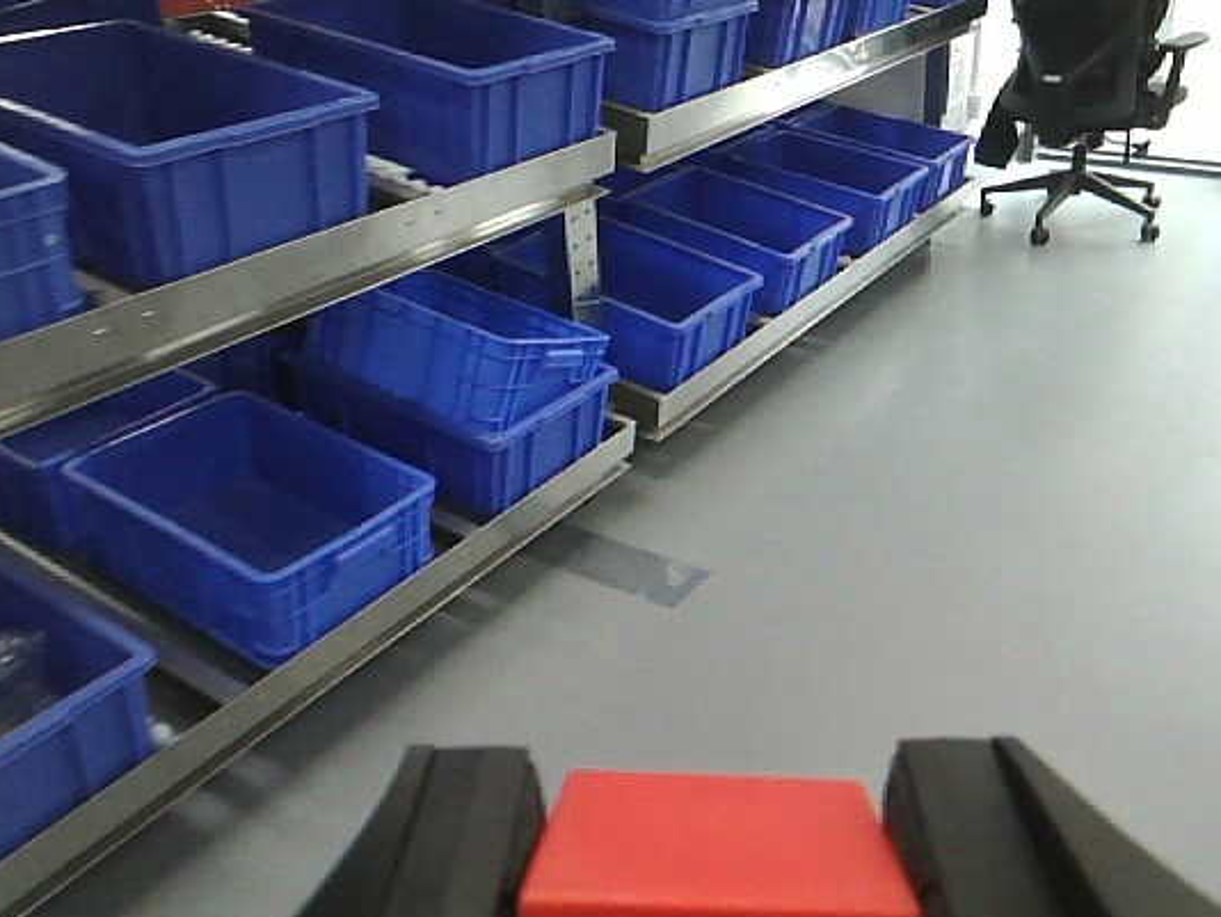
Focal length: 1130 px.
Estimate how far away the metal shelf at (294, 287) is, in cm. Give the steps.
Physical size ≈ 8.9 cm
Edge pixels: (279, 247), (304, 313)
Size in the image = sqrt((304 - 279)^2 + (313 - 247)^2) = 71 px
Depth = focal length * physical size / size in the image = 1130 * 8.9 / 71 = 141.6 cm
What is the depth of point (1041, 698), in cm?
174.1
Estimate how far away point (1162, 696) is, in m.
1.733
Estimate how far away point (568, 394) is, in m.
1.901
